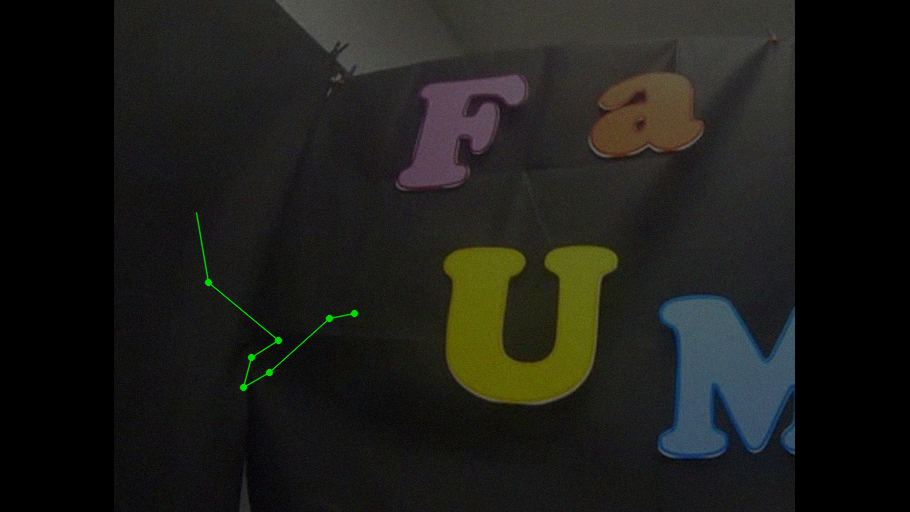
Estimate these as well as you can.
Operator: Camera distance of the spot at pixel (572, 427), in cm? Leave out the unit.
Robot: 89
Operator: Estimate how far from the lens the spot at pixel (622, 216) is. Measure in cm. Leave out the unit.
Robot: 102
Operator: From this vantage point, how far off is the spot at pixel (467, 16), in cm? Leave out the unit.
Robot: 290
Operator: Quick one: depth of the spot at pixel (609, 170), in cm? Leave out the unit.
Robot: 108
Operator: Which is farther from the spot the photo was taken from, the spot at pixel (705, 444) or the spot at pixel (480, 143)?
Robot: spot at pixel (480, 143)
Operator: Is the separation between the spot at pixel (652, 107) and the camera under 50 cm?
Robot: nope
